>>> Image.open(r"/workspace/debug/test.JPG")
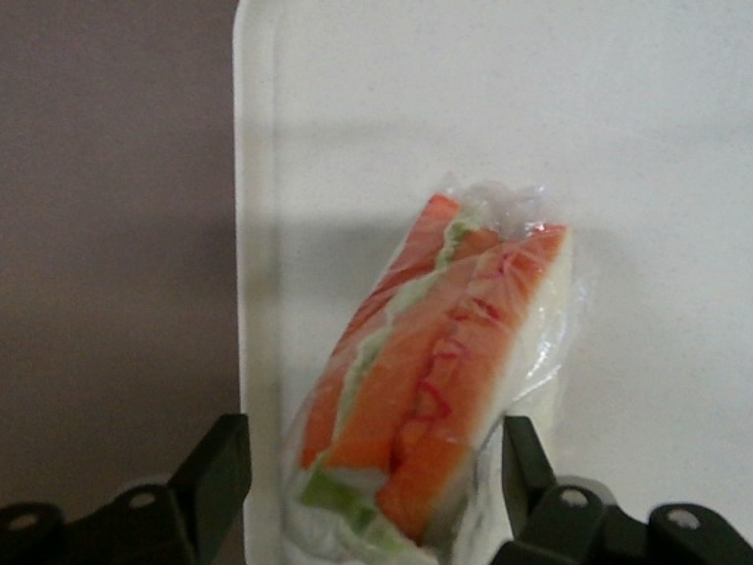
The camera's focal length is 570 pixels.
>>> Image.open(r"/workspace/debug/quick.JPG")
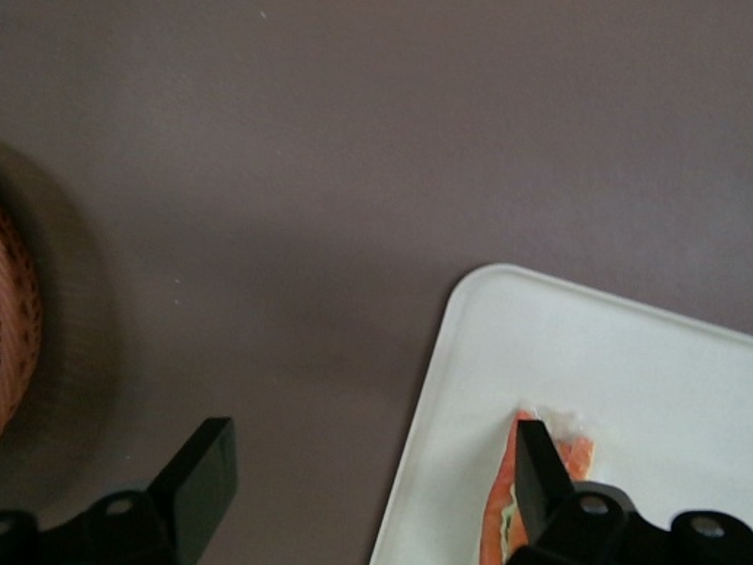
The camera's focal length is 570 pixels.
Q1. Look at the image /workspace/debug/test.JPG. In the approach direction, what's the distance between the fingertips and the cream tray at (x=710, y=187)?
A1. 1.5 inches

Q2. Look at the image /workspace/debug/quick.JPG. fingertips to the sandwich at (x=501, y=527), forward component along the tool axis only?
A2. 5.8 inches

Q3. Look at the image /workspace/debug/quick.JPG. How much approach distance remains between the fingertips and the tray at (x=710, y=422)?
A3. 6.6 inches

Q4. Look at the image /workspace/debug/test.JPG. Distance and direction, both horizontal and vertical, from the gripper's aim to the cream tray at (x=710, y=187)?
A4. right 4.3 inches, up 2.7 inches

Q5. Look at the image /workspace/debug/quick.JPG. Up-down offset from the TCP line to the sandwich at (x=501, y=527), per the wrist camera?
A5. down 5.3 inches

